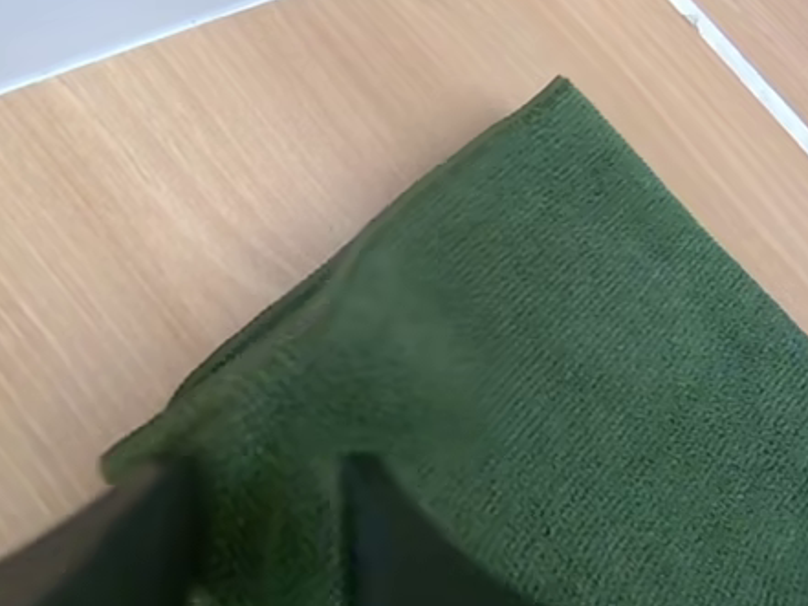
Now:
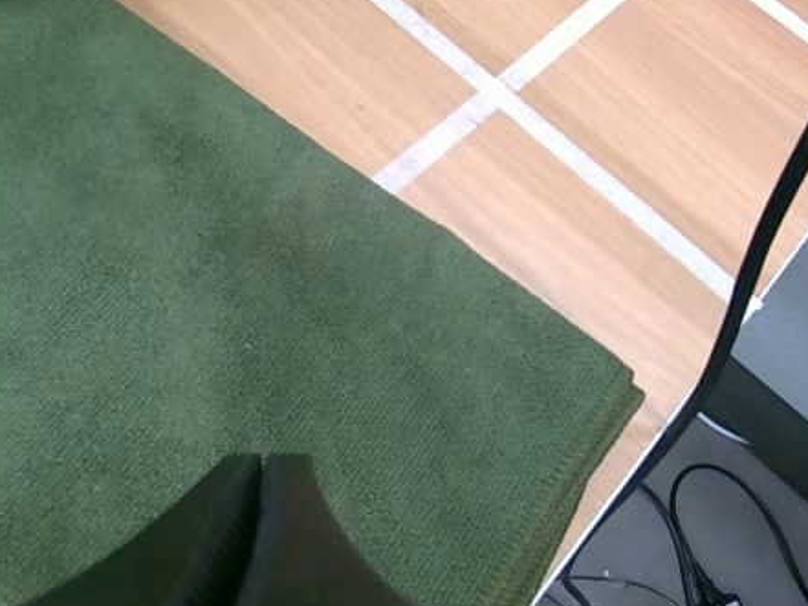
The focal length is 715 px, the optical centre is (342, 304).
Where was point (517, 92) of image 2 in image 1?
out of view
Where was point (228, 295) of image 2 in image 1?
out of view
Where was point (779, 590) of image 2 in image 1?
out of view
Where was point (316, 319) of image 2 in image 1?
out of view
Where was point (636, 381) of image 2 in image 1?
out of view
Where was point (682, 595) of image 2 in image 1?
out of view
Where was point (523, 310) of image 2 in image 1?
out of view
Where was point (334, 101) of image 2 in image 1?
out of view
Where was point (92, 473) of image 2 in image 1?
out of view
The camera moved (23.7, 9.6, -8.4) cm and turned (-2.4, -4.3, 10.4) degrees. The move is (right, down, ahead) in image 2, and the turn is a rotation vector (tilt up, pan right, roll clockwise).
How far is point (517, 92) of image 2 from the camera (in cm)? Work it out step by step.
Match in image 1: out of view, so can't triangulate
Depth ≈ 32.4 cm
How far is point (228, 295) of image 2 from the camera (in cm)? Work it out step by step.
Match in image 1: out of view, so can't triangulate
Depth ≈ 26.5 cm
